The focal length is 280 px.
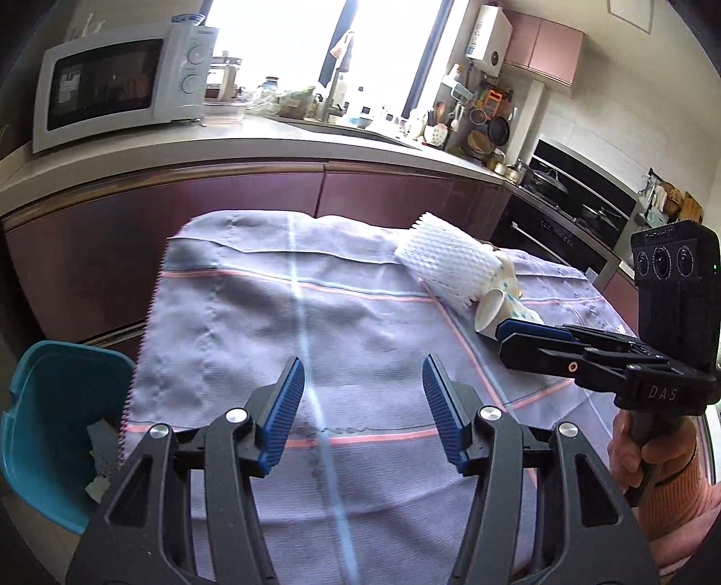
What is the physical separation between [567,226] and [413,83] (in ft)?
4.368

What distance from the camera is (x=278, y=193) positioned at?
54.9 centimetres

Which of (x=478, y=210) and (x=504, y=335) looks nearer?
(x=504, y=335)

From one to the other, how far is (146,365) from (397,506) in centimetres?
19.0

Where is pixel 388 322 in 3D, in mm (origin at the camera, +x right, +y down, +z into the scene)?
(24, 30, 263)

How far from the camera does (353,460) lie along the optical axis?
146 mm

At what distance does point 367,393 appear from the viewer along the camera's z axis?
19.4 cm

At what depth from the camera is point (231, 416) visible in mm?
75

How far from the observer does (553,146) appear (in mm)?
1505

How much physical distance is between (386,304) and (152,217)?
0.429 m

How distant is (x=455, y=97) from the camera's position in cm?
143.8

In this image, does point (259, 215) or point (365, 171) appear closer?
point (259, 215)

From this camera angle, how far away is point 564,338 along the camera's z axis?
139 mm

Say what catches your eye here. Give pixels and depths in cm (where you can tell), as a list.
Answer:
- teal bin [49, 423]
- white foam fruit net [444, 266]
- lilac tablecloth [270, 324]: 21.4 cm
- microwave [120, 80]
- kitchen counter [270, 144]: 46.2 cm

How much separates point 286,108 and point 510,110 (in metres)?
1.845

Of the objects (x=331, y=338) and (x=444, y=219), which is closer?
(x=331, y=338)

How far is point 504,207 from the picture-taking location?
153.5 centimetres

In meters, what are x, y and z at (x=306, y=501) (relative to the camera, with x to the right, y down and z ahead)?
(-0.031, 0.117, 0.119)
